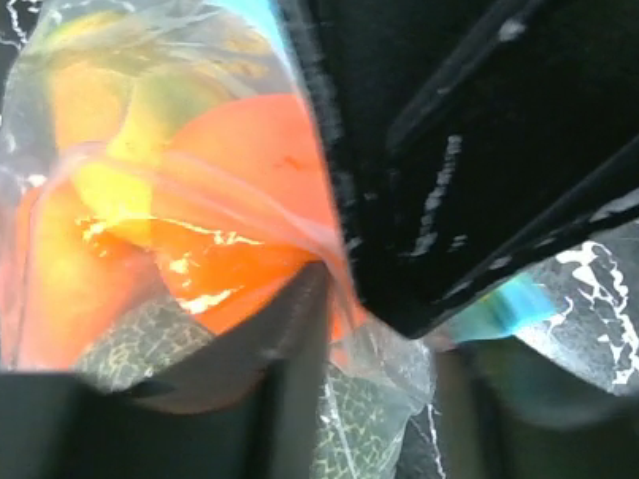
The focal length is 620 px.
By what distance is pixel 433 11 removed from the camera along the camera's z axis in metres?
0.060

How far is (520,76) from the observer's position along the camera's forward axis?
6.0 centimetres

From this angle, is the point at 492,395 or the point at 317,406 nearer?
the point at 492,395

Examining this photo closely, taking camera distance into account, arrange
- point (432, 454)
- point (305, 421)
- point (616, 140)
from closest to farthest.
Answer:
point (616, 140) < point (305, 421) < point (432, 454)

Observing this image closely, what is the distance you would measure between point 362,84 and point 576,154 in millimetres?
25

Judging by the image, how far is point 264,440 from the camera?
87mm

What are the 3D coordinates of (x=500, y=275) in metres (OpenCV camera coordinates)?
(0.024, 0.005, 0.080)

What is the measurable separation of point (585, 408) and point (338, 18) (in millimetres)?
52

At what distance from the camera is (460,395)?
106mm

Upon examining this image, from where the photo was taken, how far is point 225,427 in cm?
6.7

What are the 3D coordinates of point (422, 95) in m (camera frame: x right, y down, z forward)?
(0.011, -0.016, 0.067)

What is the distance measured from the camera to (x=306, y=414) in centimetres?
12.8

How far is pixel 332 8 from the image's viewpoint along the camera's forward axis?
0.213 ft

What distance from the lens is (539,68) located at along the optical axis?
0.058m

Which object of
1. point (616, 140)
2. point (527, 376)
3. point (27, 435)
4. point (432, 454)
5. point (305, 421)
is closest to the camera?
point (27, 435)

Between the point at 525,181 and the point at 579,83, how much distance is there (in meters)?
0.014

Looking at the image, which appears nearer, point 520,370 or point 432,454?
point 520,370

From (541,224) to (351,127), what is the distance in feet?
0.084

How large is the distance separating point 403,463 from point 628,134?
10.70 inches

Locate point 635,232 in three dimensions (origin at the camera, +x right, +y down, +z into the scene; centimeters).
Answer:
(16.4, -0.3, 30.5)

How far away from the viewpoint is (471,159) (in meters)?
0.070

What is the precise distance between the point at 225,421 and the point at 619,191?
0.158 ft

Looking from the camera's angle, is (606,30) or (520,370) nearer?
(606,30)
